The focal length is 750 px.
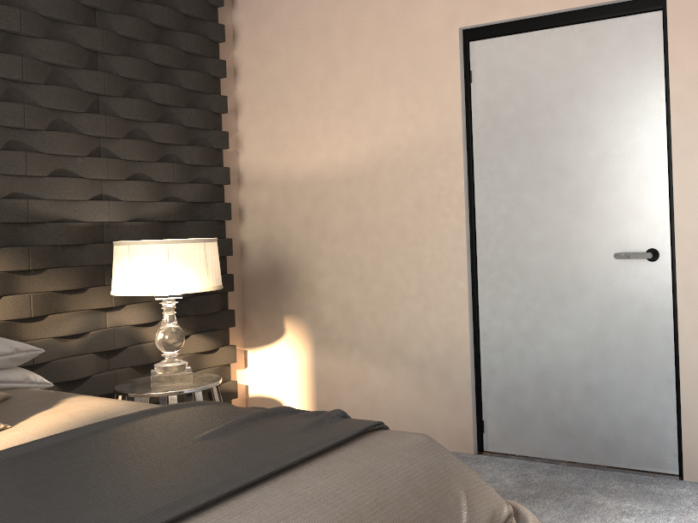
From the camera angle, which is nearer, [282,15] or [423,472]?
[423,472]

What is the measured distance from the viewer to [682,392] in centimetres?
309

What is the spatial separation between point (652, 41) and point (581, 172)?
651 millimetres

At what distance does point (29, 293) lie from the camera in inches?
134

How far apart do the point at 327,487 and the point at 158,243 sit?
1.84 m

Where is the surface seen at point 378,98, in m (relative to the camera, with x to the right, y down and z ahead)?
(0.15, -0.85, 3.91)

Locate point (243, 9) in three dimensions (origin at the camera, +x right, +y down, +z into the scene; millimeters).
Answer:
(-604, -1457, 4406)

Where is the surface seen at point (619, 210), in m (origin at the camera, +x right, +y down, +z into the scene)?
(1.21, -0.22, 3.25)

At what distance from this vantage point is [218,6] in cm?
427

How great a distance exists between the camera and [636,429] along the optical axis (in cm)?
327

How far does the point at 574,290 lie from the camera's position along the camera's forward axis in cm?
340

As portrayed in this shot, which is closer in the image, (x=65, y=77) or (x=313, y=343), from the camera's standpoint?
(x=65, y=77)

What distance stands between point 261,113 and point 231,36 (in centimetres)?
51

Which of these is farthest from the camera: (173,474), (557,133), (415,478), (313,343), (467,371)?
(313,343)

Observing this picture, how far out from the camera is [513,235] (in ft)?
11.7

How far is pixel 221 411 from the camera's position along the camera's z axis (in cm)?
219

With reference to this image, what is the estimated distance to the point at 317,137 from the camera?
4.15 metres

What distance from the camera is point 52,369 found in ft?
11.4

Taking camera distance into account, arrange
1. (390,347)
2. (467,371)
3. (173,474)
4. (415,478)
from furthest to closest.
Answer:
(390,347)
(467,371)
(415,478)
(173,474)

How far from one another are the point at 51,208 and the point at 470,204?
6.21 feet

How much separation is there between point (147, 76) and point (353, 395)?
6.38 feet

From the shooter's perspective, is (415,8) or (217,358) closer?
(415,8)

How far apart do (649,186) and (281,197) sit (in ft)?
6.71
